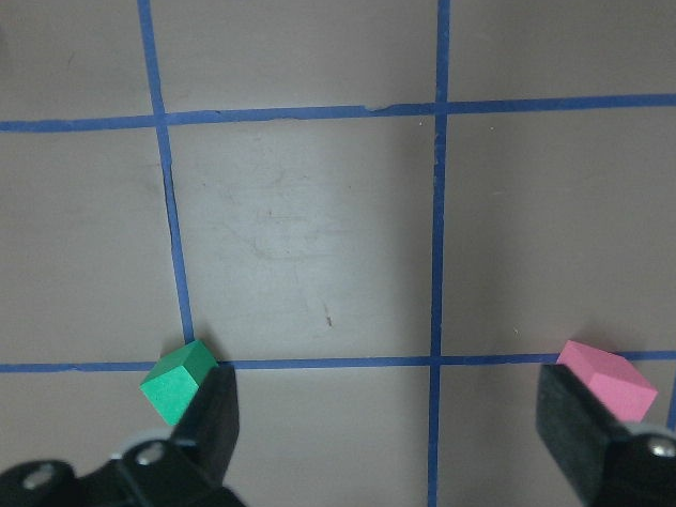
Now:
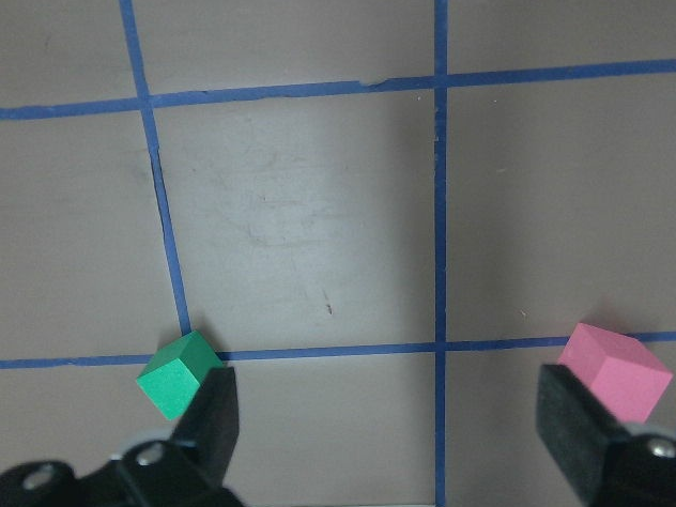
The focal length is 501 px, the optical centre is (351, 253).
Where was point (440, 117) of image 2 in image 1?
[439, 141]
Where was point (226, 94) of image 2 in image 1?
[238, 114]
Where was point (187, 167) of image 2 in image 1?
[198, 182]
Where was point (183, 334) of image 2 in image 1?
[186, 342]
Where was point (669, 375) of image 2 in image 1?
[653, 393]
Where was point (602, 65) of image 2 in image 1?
[593, 98]
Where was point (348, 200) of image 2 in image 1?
[350, 217]
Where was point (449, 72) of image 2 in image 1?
[449, 100]
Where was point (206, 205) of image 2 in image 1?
[215, 219]
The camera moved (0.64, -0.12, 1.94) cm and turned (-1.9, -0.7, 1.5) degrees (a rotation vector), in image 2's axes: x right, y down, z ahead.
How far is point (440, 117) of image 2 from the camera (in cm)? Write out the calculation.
In image 1: (439, 141)
Lens distortion: small
With the camera's turn undone = (439, 141) rotated by (1.9, 0.7, -1.5) degrees = (443, 121)
Parallax in y = 121 - 117 = 4 px, too small to triangulate
Depth ≈ 40.9 cm
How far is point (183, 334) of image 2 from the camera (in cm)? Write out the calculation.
In image 1: (186, 342)
Lens distortion: small
With the camera's turn undone = (186, 342) rotated by (1.9, 0.7, -1.5) degrees = (196, 329)
Parallax in x = 196 - 183 = 13 px
Pixels from centre = 196 - 351 = -155 px
Depth = (focal length × move right - pixels from centre × move ahead) / parallax = (501 × 0.64 - (-155) × 1.94) / 13 = (320.64 - (-300.7)) / 13 = 621.34 / 13 = 47.8 cm
